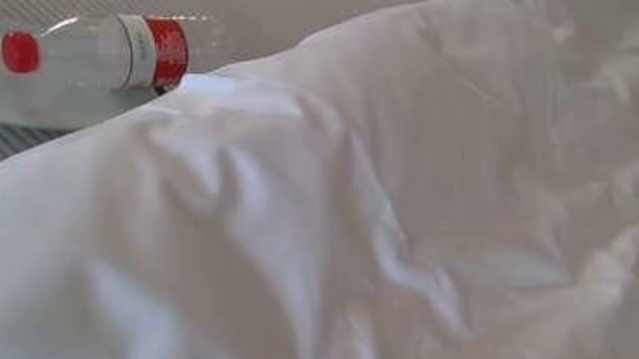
Would the bottle make it through a 10 centimeters-wide passage? (Y/N)
Y

Let me know the length of the bottle.
Around 20.2 centimeters, longest side.

Which one's further back, the white duvet or the bottle?
The bottle, it's more distant.

